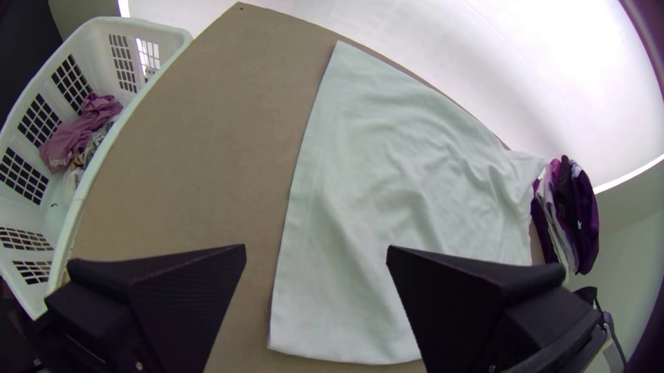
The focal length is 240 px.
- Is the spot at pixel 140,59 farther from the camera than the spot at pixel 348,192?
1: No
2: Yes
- 2
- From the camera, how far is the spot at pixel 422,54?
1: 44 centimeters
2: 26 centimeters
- 1
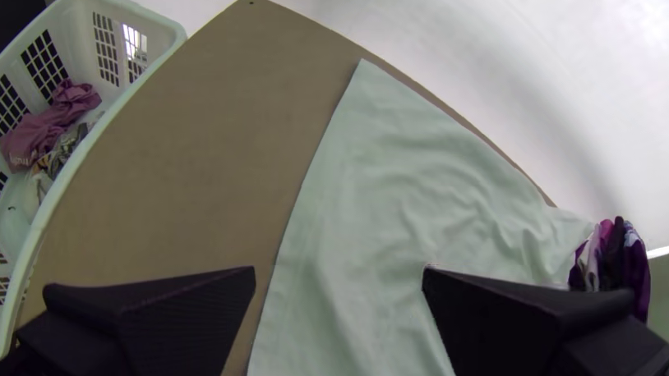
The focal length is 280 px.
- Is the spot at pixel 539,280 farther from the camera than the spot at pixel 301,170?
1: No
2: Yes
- 2
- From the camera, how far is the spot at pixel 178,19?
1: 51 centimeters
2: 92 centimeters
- 1
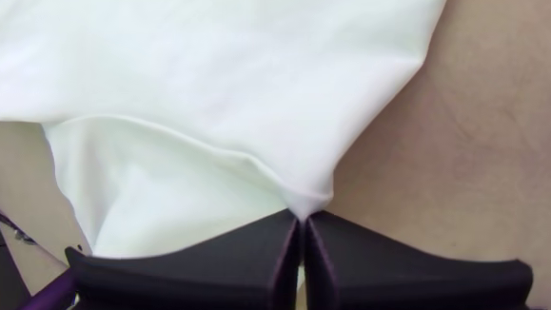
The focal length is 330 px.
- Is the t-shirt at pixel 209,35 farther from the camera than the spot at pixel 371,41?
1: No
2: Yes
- 2
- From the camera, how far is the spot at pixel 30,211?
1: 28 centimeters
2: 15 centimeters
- 1
